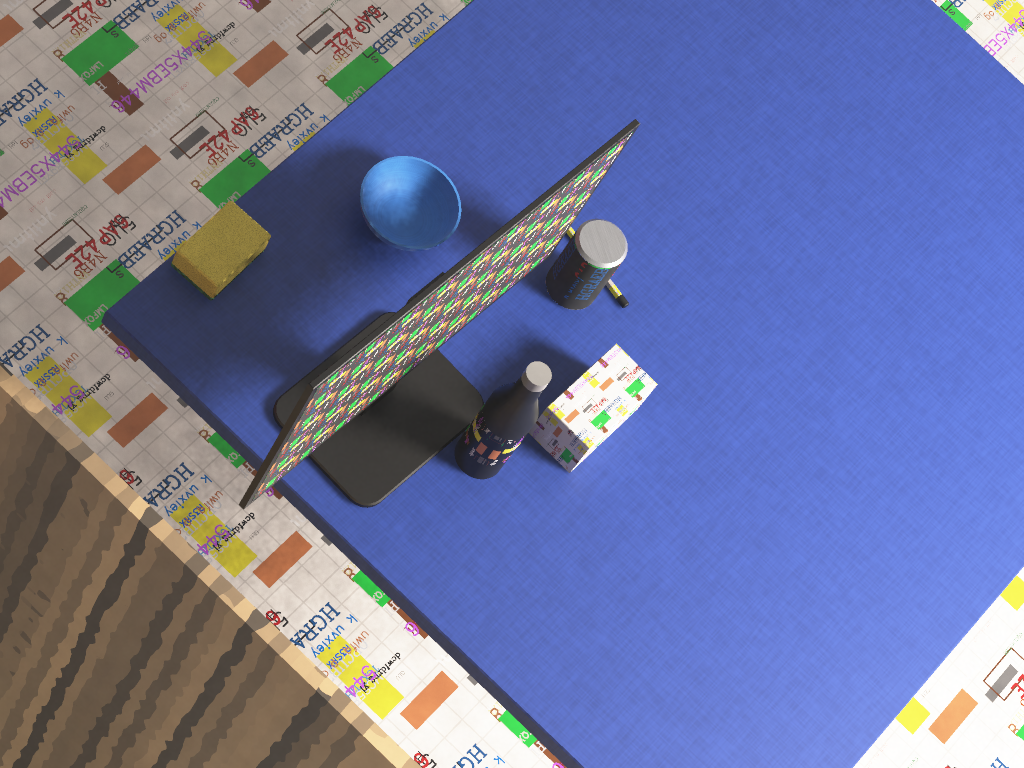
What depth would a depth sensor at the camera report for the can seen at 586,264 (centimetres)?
Roughly 354 centimeters.
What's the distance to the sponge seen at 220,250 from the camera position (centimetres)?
Roughly 348 centimeters.
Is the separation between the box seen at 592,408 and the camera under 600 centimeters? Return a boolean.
True
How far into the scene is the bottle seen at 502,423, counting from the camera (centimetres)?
Roughly 338 centimeters.
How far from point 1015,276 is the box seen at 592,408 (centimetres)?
Roughly 69 centimeters.
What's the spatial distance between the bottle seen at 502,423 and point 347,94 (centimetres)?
Roughly 151 centimeters.
